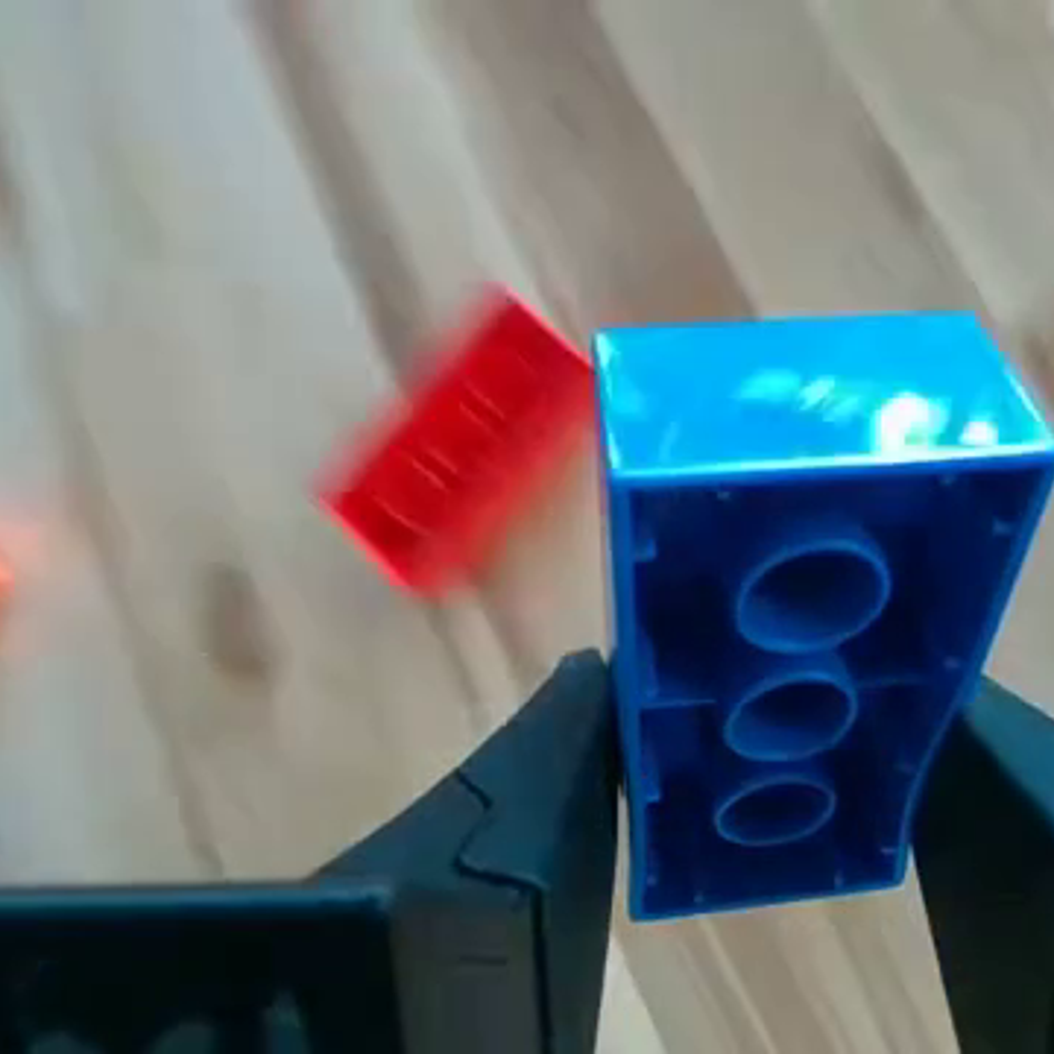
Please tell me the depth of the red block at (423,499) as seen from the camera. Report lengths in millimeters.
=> 208 millimeters
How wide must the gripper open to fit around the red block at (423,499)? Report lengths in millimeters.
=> 34 millimeters
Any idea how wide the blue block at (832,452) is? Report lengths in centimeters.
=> 3.0 centimeters
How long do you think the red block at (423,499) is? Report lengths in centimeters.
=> 6.3 centimeters
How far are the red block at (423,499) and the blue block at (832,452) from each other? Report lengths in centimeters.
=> 15.9 centimeters
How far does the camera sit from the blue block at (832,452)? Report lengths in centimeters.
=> 6.3 centimeters
